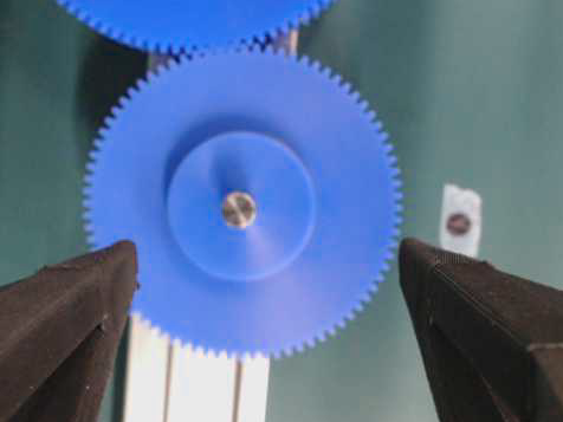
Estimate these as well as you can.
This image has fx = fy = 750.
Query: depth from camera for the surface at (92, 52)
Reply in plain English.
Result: The range from the camera to the surface at (92, 52) is 33.6cm.
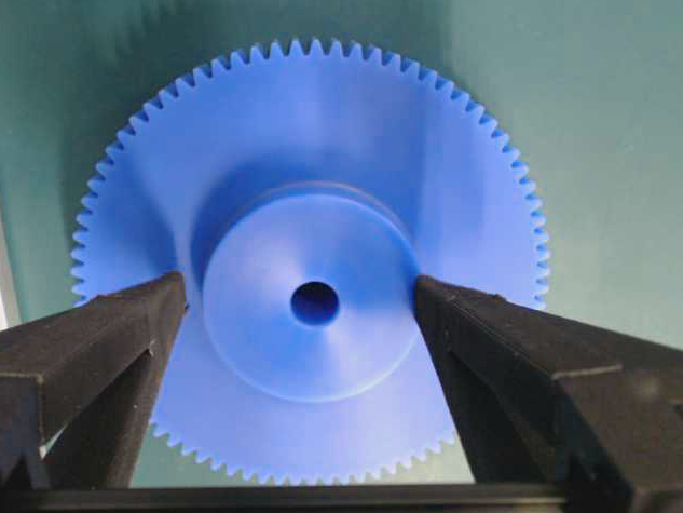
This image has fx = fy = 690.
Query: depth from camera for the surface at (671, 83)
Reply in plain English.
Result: The range from the camera to the surface at (671, 83) is 18.0cm.
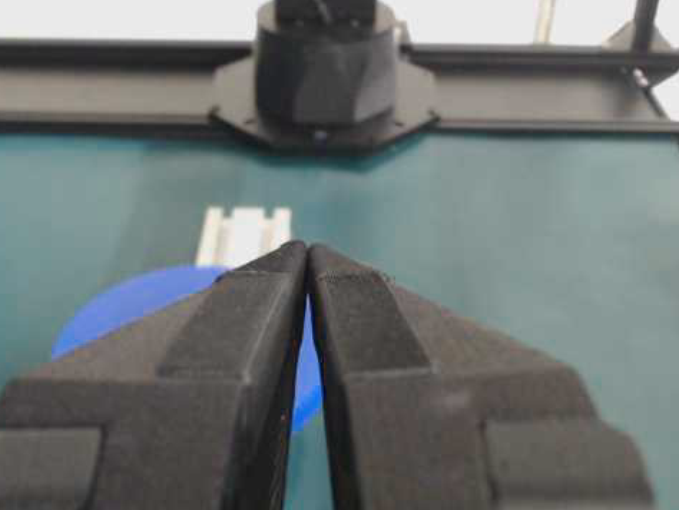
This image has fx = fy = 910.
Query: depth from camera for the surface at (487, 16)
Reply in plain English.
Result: The range from the camera to the surface at (487, 16) is 132.6cm.
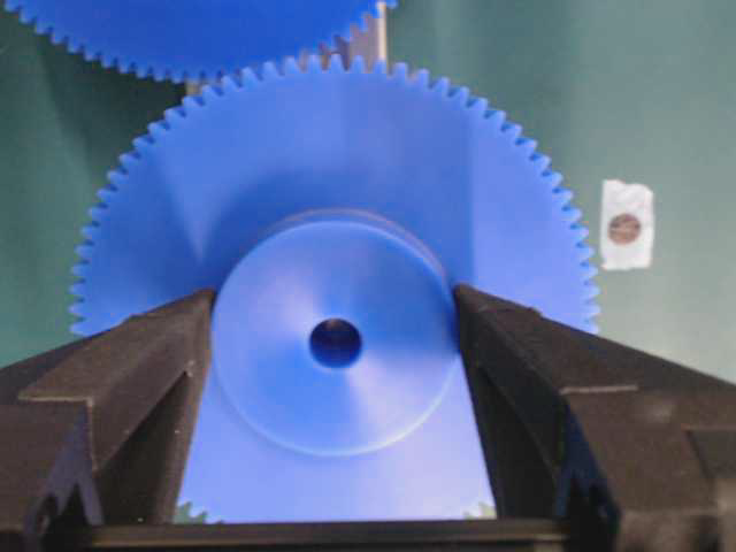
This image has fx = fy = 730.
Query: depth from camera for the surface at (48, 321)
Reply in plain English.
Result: The range from the camera to the surface at (48, 321) is 27.2cm.
